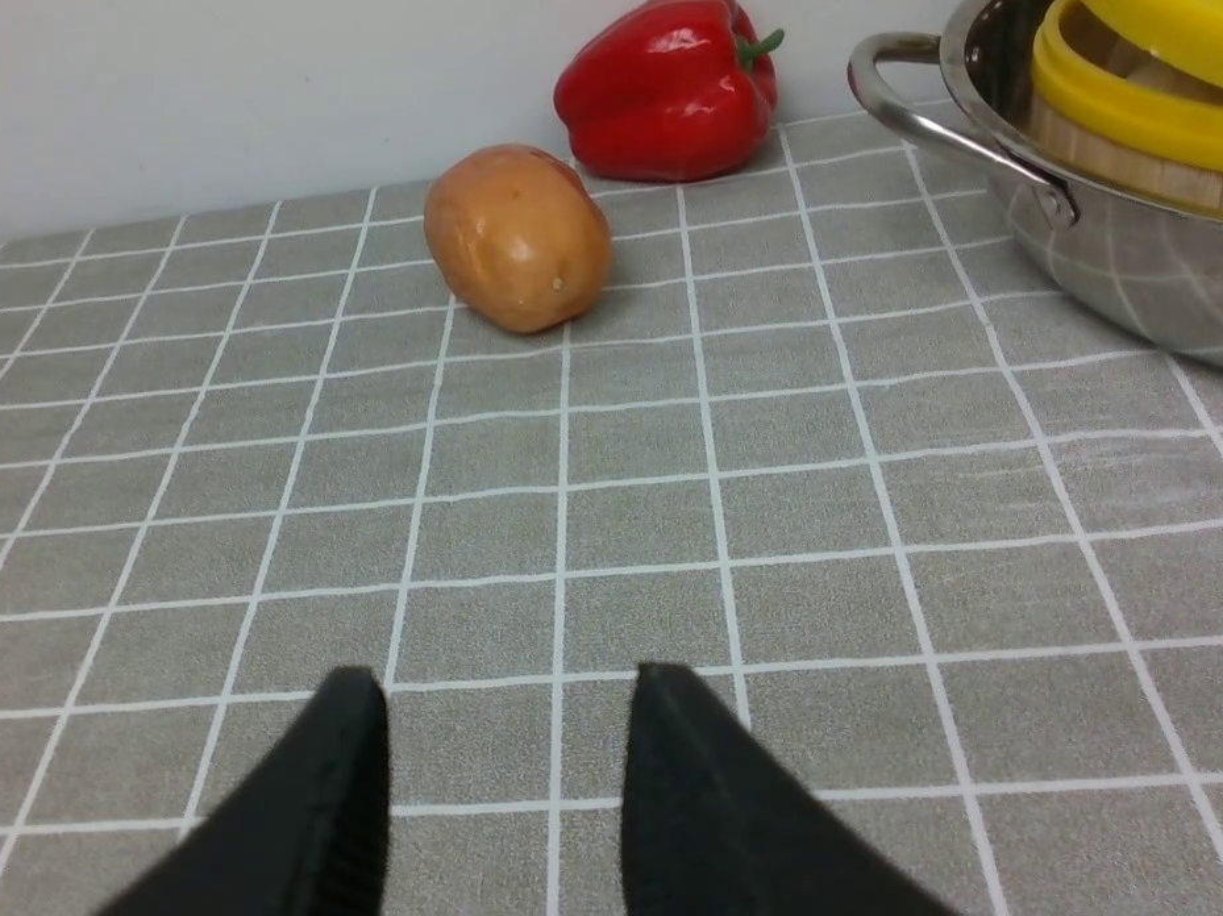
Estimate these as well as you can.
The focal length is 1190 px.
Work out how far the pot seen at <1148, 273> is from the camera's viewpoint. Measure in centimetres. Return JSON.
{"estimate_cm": 33}
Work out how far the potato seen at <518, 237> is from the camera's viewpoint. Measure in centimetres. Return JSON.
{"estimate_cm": 41}
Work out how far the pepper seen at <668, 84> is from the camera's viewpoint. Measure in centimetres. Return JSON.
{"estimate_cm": 47}
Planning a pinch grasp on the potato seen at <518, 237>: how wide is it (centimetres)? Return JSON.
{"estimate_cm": 6}
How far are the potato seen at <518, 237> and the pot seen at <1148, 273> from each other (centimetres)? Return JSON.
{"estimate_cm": 19}
